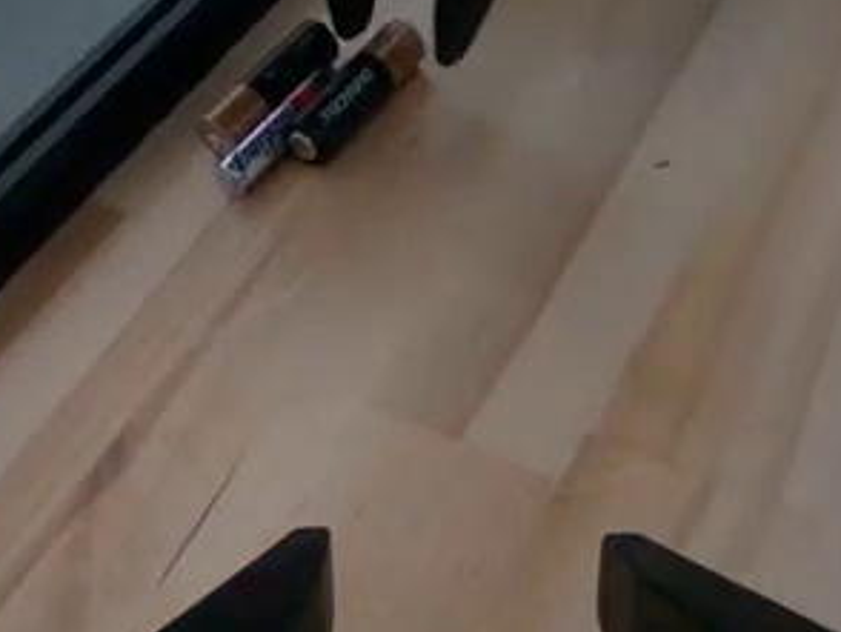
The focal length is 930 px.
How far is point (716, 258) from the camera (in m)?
0.207
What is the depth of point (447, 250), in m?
0.223
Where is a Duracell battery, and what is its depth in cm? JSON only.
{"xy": [304, 55], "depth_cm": 25.5}
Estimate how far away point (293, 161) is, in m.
0.251
